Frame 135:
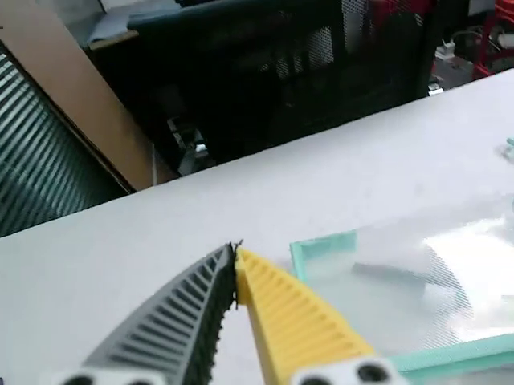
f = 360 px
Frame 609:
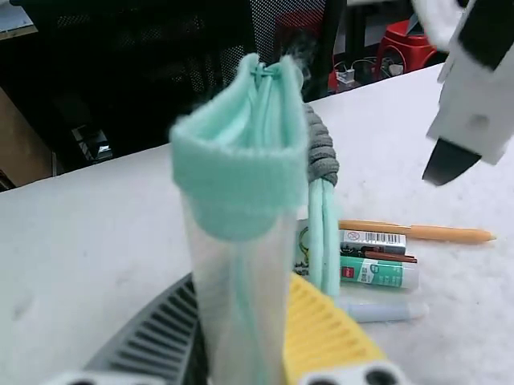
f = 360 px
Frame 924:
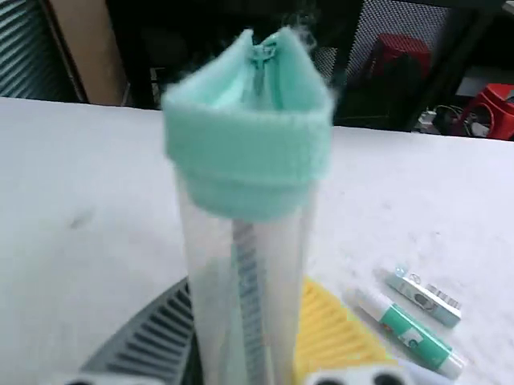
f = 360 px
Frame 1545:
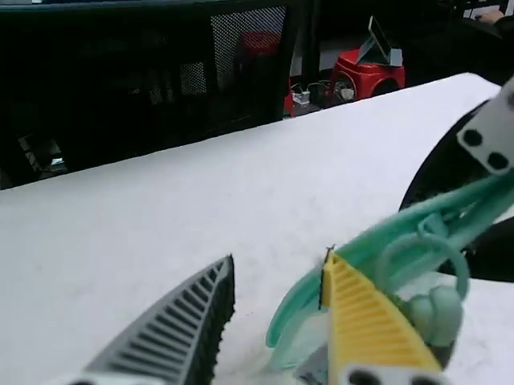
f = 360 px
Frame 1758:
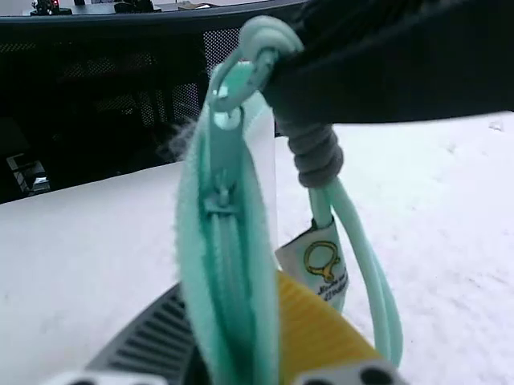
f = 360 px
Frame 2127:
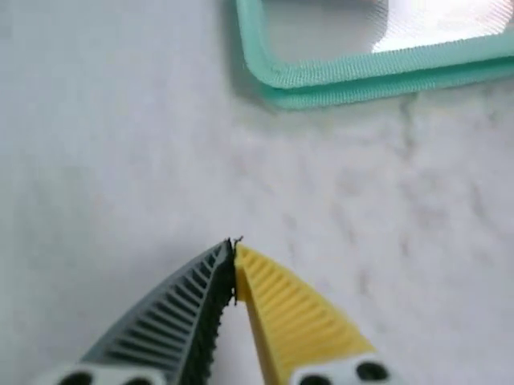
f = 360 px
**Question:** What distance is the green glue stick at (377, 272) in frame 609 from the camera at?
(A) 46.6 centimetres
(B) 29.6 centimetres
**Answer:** B

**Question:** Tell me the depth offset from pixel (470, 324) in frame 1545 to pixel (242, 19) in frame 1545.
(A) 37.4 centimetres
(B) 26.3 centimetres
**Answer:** B

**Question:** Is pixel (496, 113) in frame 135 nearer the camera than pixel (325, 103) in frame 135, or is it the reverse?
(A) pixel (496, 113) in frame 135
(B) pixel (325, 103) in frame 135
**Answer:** A

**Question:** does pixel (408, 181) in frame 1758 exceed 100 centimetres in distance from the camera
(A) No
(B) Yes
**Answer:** A

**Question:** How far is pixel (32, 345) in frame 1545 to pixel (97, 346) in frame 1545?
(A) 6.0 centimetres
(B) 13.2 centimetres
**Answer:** A

